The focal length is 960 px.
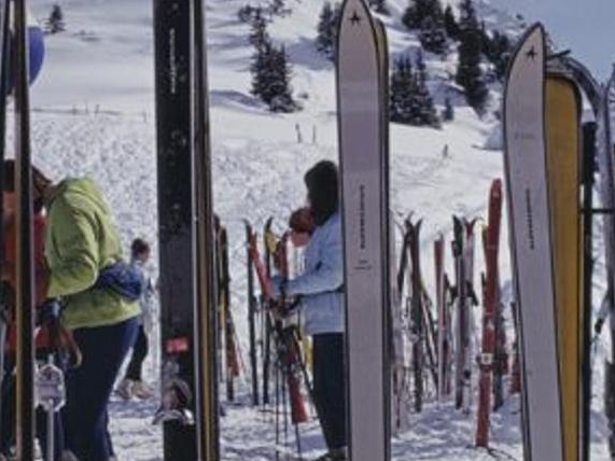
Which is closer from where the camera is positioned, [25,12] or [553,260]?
[25,12]

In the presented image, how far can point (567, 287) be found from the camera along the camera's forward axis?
7.98 feet

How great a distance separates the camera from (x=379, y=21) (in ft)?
7.96

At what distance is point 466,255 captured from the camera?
31.9ft

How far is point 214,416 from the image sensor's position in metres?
1.97

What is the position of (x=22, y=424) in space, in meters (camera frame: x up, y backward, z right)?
(-0.37, -1.74, -0.54)

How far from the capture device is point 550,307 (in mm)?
2271

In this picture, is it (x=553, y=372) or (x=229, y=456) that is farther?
(x=229, y=456)

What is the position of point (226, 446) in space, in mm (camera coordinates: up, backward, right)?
(-1724, -7537, -641)

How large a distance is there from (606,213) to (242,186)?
17.5m

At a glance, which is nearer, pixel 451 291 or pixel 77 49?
pixel 451 291

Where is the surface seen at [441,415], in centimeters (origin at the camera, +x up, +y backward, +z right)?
(-184, -968, 131)

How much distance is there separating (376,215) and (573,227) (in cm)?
54

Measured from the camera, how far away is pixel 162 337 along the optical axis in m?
2.02

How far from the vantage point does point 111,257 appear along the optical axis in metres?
3.87

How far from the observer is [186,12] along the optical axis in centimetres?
204

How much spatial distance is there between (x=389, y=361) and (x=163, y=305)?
524 millimetres

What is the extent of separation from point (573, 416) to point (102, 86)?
51.6m

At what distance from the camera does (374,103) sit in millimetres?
2302

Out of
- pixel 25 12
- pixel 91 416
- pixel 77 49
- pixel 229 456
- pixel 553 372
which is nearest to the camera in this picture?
pixel 25 12

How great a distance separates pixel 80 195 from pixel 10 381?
97 cm

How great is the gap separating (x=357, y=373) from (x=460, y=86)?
77.3m

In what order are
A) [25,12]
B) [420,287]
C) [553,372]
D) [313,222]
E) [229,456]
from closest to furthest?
[25,12] → [553,372] → [313,222] → [229,456] → [420,287]
